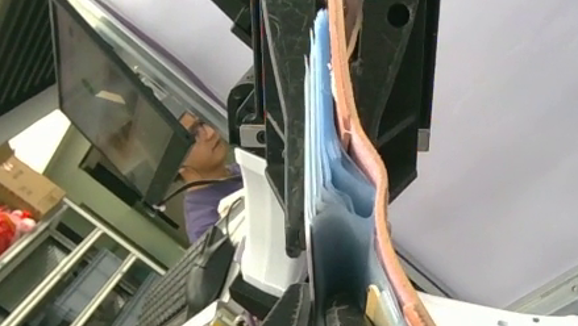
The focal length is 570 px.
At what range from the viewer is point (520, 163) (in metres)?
0.676

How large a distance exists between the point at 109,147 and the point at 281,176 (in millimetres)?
635

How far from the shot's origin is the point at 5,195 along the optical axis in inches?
160.28

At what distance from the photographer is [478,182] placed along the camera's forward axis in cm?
70.5

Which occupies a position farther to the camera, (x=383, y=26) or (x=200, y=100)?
(x=200, y=100)

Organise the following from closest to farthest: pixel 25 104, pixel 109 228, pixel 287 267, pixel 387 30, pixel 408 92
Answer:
pixel 387 30 < pixel 408 92 < pixel 287 267 < pixel 109 228 < pixel 25 104

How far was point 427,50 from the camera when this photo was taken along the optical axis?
215 mm

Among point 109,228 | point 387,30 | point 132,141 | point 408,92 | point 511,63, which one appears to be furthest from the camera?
point 109,228

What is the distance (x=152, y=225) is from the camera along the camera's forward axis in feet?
14.936

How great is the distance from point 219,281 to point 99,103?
0.263m

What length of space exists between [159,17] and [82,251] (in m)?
3.836

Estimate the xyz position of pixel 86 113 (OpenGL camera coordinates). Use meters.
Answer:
(-0.263, 0.062, -0.775)

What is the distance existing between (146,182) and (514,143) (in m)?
0.479

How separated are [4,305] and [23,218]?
596 mm

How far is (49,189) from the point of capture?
419.6 cm

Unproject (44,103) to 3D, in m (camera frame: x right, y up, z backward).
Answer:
(-1.944, 0.464, -4.754)

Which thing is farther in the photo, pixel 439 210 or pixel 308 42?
pixel 439 210

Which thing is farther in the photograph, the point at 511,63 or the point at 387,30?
the point at 511,63

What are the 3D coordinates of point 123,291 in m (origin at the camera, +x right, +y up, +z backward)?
(-1.228, -0.959, -4.242)

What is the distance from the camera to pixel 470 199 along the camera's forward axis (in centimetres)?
72.0

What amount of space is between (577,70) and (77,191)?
430.7 centimetres

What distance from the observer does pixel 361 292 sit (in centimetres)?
12.9

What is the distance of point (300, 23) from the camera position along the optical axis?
0.190 m
